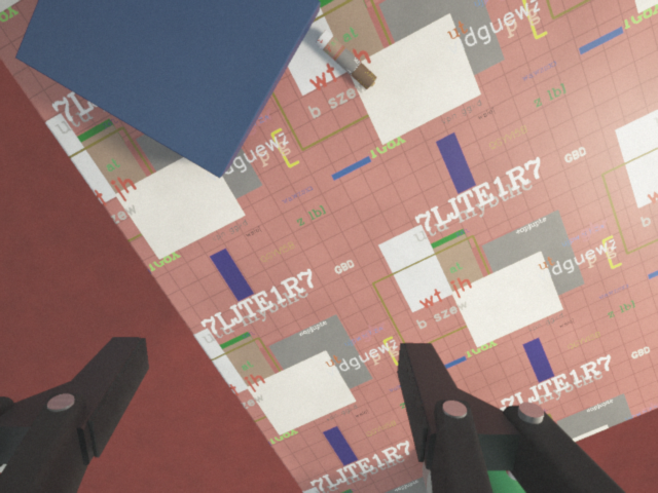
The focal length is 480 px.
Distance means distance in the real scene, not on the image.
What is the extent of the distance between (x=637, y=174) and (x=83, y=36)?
1.219ft

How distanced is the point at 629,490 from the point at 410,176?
171.4 centimetres

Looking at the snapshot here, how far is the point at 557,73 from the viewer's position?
12.66 inches

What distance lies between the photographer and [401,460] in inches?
16.79

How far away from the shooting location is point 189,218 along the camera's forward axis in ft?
1.136

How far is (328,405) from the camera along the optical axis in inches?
15.91

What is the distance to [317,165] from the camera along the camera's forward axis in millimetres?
337

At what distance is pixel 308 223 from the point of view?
0.351m

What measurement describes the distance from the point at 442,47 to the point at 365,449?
1.075 ft

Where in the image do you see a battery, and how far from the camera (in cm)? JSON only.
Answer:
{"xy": [345, 60], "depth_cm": 30.4}

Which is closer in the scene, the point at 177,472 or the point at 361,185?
the point at 361,185

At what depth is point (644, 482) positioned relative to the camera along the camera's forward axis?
1.530m

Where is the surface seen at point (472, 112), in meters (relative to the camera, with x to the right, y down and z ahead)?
(0.098, -0.091, 0.328)

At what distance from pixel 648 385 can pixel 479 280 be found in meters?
0.184

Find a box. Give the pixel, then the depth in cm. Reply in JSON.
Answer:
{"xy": [172, 64], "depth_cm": 27.2}

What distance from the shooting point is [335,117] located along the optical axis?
326mm

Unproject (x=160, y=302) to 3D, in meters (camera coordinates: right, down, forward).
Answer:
(-0.441, 0.147, 1.266)

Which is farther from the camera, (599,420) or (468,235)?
(599,420)

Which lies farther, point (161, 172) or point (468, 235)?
point (468, 235)
